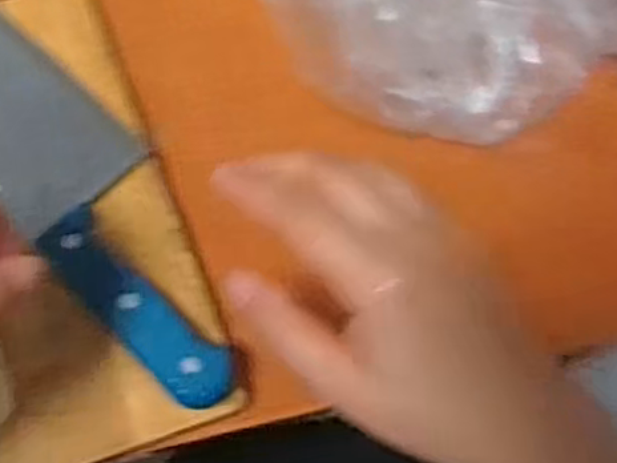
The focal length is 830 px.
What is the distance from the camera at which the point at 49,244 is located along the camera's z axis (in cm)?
37.9

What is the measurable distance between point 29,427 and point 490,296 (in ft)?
0.672

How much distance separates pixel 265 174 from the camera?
30.7 cm

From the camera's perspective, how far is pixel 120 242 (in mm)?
395

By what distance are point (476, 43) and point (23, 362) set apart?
0.281 m

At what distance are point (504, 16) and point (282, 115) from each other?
4.89 inches

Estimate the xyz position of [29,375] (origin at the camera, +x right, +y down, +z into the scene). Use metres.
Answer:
(-0.130, 0.068, 0.373)

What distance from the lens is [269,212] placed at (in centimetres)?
29.5

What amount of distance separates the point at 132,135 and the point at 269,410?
0.500 ft

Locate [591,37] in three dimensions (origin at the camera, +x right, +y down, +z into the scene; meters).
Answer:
(0.141, -0.104, 0.476)

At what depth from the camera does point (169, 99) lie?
45.9 cm

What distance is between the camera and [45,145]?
41.6cm

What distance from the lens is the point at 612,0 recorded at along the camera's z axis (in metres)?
0.474

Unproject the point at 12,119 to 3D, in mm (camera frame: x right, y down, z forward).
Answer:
(-157, -59, 414)

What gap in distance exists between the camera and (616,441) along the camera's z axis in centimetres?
32.1

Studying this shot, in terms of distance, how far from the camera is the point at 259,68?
479 millimetres
